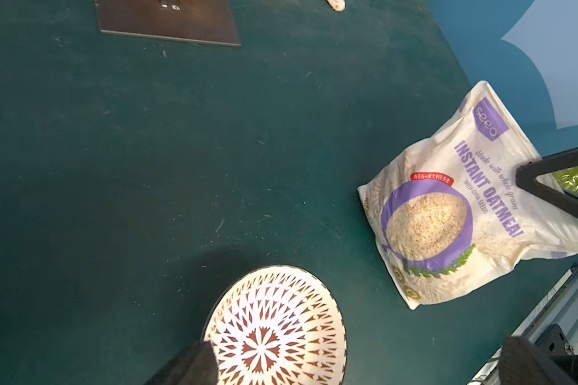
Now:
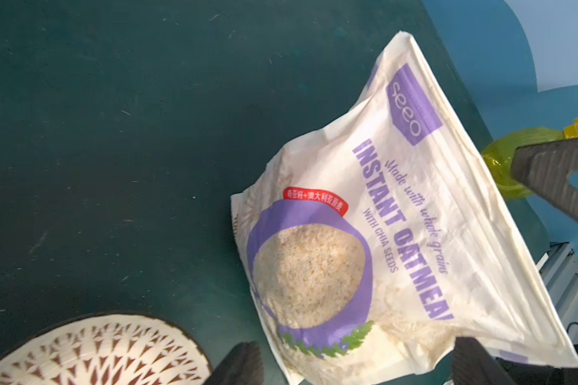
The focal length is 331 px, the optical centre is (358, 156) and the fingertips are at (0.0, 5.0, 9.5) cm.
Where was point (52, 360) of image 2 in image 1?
[245, 295]
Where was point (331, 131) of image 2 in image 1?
[439, 137]
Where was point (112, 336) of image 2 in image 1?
[277, 284]
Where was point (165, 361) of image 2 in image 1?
[304, 306]
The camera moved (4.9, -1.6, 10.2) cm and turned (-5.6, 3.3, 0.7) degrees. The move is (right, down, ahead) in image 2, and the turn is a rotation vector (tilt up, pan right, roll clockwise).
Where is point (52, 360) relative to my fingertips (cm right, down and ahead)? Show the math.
Match in image 1: (245, 295)
Lens distortion: small
With the camera's turn undone = (245, 295) rotated by (5.6, -3.3, -0.7) degrees = (229, 262)
Disparity in x = 229 − 52 = 177 px
Pixels from centre = 229 − 358 = -129 px
Depth = (focal length × move right − pixels from centre × move ahead) / disparity = (331 × 4.9 − (-129) × 10.2) / 177 = (1621.9 − (-1315.8)) / 177 = 2937.7 / 177 = 16.6 cm
Right of the camera ≈ -15.4 cm
Down from the camera ≈ 9.5 cm
Offset = (right, down, depth) − fingertips = (-15.4, 9.5, 16.6) − (0.0, 5.0, 9.5) = (-15.4, 4.5, 7.1) cm
Between the fingers? no
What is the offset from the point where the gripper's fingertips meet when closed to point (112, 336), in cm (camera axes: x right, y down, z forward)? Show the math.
Match in image 1: (277, 284)
Lens distortion: small
With the camera's turn undone = (277, 284) rotated by (5.6, -3.3, -0.7) degrees = (261, 251)
Disparity in x = 261 − 112 = 149 px
Pixels from centre = 261 − 358 = -97 px
Depth = (focal length × move right − pixels from centre × move ahead) / disparity = (331 × 4.9 − (-97) × 10.2) / 149 = (1621.9 − (-989.4)) / 149 = 2611.3 / 149 = 17.5 cm
Right of the camera ≈ -13.0 cm
Down from the camera ≈ 8.9 cm
Offset = (right, down, depth) − fingertips = (-13.0, 8.9, 17.5) − (0.0, 5.0, 9.5) = (-13.0, 3.9, 8.0) cm
Between the fingers? no
